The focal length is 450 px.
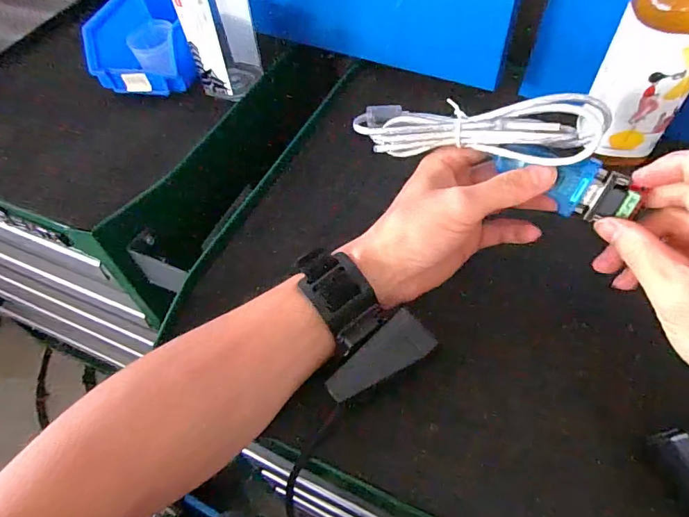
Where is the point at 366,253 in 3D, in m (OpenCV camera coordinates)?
(0.013, -0.003, 0.272)

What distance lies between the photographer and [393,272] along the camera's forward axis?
0.893ft

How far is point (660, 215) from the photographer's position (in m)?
0.27

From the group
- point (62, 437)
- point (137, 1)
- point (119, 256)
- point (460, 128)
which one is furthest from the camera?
point (137, 1)

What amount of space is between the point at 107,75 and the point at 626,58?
499 mm

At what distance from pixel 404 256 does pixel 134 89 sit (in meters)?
0.40

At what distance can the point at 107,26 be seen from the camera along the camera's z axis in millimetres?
496

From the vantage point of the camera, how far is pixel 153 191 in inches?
15.88

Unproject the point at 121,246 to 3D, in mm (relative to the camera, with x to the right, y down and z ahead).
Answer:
(-199, -11, 400)

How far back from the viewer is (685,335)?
0.23 meters

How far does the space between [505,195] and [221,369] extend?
7.60 inches

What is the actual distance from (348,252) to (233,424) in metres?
0.12

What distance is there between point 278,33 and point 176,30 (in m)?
0.10

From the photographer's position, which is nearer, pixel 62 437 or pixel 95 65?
pixel 62 437

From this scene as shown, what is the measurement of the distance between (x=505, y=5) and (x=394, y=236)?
267 millimetres

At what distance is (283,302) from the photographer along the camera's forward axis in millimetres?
265

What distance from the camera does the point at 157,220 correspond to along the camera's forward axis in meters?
0.42

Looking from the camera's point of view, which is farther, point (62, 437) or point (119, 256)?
point (119, 256)

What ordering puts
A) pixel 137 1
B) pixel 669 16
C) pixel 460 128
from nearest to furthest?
pixel 460 128
pixel 669 16
pixel 137 1

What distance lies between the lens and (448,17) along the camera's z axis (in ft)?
1.40

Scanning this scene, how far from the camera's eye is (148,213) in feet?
1.33

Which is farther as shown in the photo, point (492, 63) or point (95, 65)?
point (95, 65)

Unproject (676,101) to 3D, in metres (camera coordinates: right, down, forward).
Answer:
(0.260, -0.123, 0.353)
